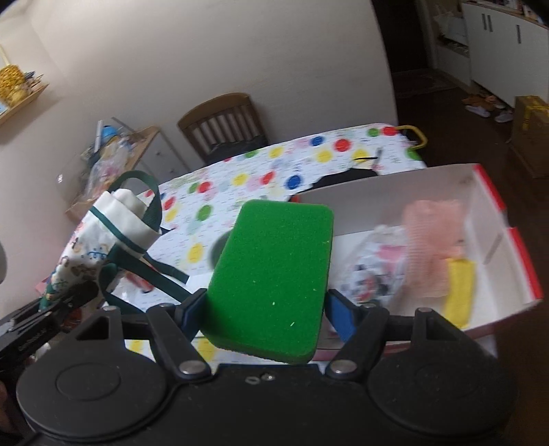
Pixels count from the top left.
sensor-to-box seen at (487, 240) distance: 255 mm.
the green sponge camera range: 133 mm.
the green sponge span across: 62 mm.
